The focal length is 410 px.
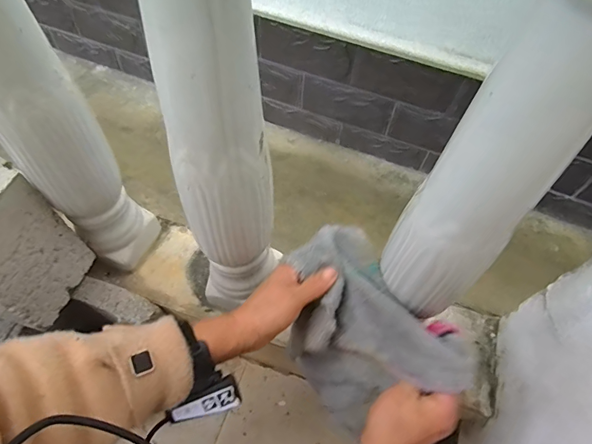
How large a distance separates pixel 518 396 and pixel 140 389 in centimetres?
43.5

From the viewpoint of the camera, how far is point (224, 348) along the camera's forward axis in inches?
15.50

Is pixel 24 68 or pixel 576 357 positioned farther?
pixel 576 357

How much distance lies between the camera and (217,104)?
296 mm

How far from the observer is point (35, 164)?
1.413 feet

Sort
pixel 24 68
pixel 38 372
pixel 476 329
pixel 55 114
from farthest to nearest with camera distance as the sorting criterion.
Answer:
1. pixel 476 329
2. pixel 55 114
3. pixel 24 68
4. pixel 38 372

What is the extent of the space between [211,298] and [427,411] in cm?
33.2

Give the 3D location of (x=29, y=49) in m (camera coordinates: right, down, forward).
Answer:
(-0.228, -0.148, 0.352)

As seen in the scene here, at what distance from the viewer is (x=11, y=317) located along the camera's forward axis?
0.490 meters

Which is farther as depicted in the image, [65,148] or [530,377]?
[530,377]

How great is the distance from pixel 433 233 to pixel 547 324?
26.7 cm

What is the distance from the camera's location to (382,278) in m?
0.439

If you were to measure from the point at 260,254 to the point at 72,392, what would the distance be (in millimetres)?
250

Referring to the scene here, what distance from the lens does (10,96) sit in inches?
14.77

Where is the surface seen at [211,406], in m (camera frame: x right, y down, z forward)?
(-0.082, 0.179, 0.402)

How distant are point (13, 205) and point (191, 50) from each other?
0.325 meters

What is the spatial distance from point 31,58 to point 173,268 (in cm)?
37.0

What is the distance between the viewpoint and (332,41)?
7.888 feet

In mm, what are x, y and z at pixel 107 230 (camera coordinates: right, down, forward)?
(-264, 12, 577)

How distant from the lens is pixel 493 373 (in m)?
0.588

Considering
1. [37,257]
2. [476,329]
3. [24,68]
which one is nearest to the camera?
[24,68]

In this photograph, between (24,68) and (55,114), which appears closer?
(24,68)

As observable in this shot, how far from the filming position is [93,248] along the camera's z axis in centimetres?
59.0
